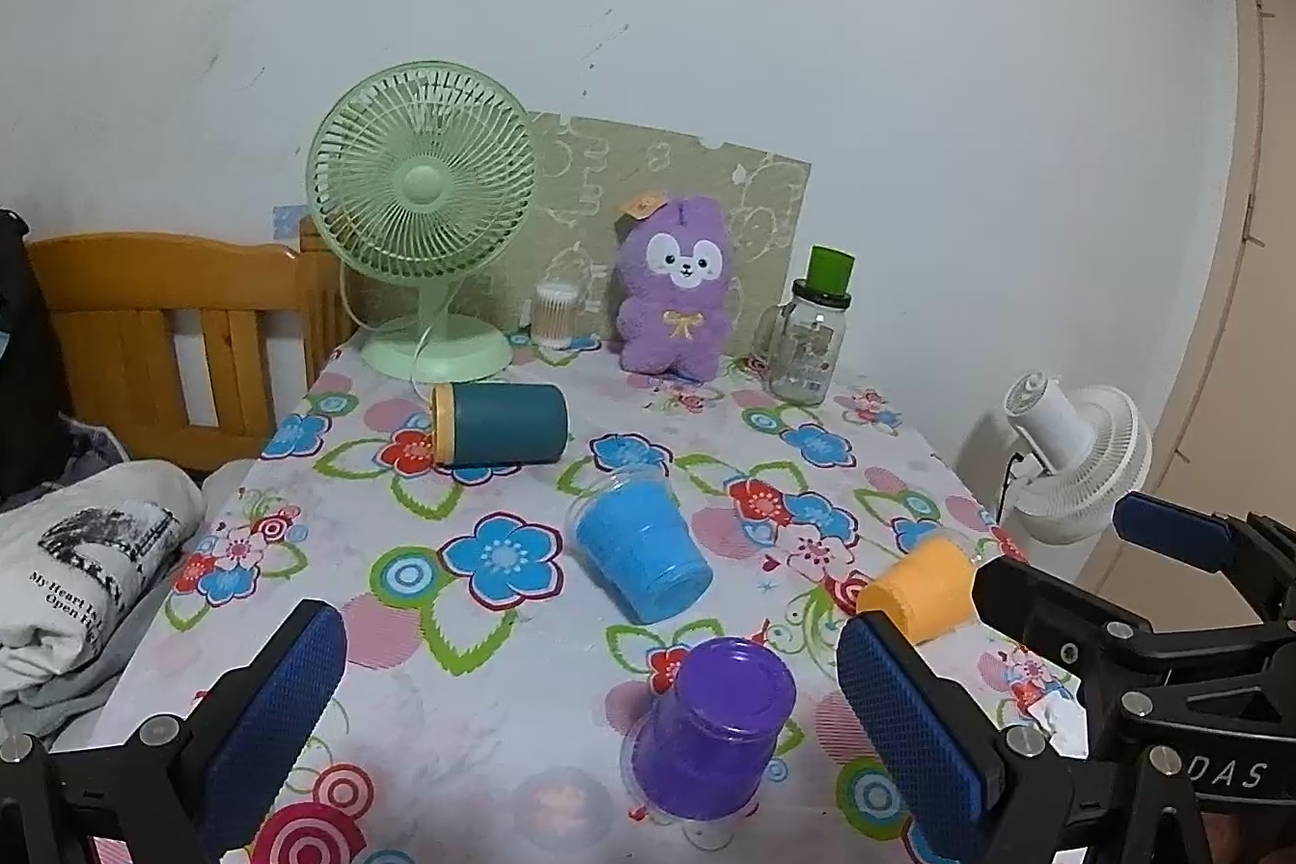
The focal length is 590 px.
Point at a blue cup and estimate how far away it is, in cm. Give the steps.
Position in the image: (643, 551)
Edge pixels: (605, 486), (676, 615)
Size in the image = √((676 - 605)² + (615 - 486)²) = 147 px
Real size ≈ 9.3 cm
Distance from the camera = focal length · real size / size in the image = 590 · 9.3 / 147 = 37.3 cm
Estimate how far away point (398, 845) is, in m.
0.21
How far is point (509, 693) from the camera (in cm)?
30.0
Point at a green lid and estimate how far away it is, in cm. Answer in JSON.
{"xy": [830, 272], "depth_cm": 61.4}
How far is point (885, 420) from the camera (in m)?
0.69
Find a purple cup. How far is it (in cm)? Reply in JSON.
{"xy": [715, 728], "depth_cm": 21.2}
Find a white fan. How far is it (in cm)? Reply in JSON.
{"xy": [1065, 458], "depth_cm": 69.8}
